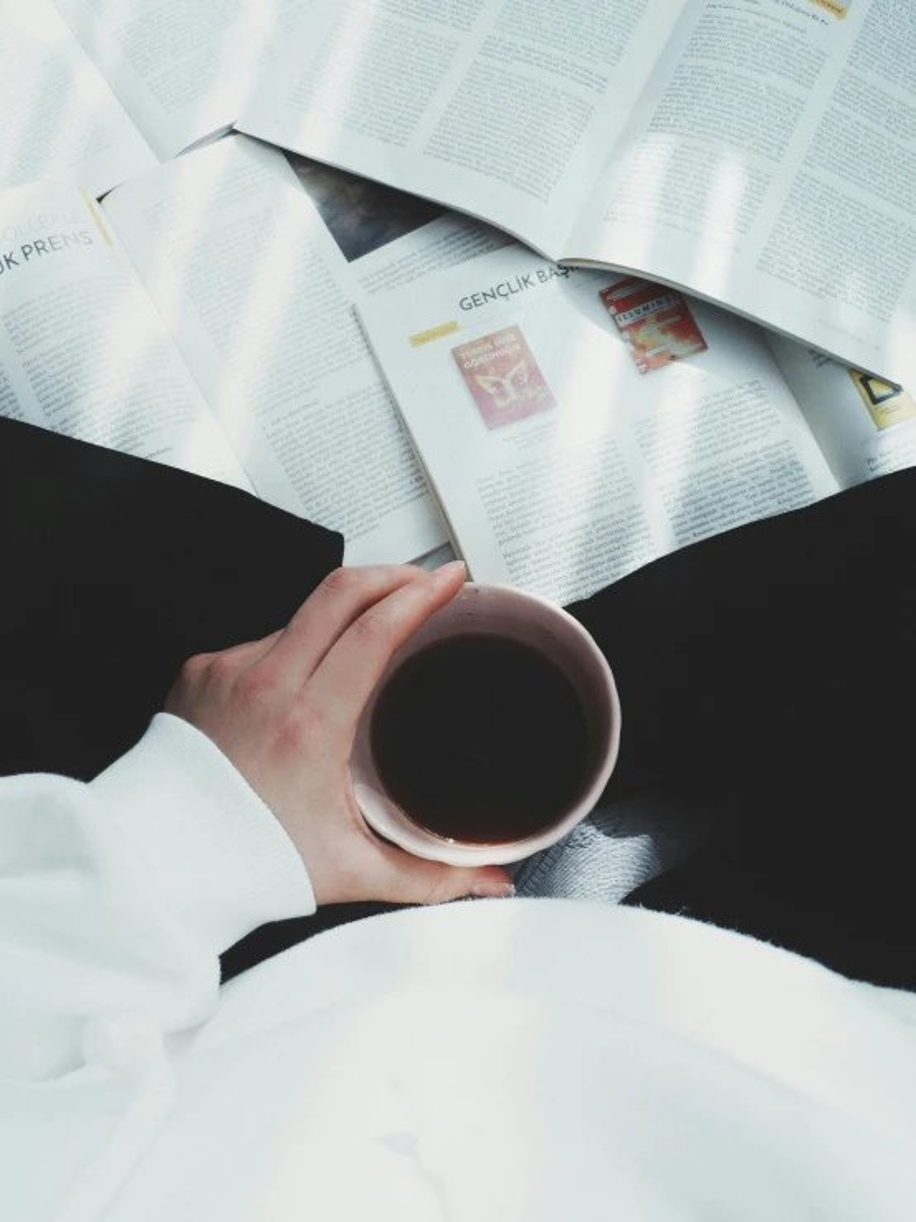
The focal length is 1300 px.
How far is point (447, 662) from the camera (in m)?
0.429
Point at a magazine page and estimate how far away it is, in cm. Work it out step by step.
Location: (589, 417)
Edge pixels: (377, 354), (837, 490)
Apparent size = √((837 − 377)² + (490 − 354)²) = 480 px
Actual size ≈ 19.1 cm
Distance from the camera = focal length × actual size ÷ apparent size = 1300 × 19.1 ÷ 480 = 51.7 cm
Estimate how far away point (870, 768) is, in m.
0.445
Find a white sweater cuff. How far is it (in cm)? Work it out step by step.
Location: (204, 834)
Edge pixels: (136, 746), (273, 920)
Apparent size = √((273 − 136)² + (920 − 746)²) = 221 px
Actual size ≈ 6.7 cm
Distance from the camera = focal length × actual size ÷ apparent size = 1300 × 6.7 ÷ 221 = 39.4 cm
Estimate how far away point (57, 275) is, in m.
0.515
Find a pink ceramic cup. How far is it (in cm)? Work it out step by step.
Location: (529, 632)
Edge pixels: (414, 854), (562, 612)
Apparent size = √((562 − 414)² + (854 − 612)²) = 284 px
Actual size ≈ 8.7 cm
Distance from the camera = focal length × actual size ÷ apparent size = 1300 × 8.7 ÷ 284 = 39.8 cm
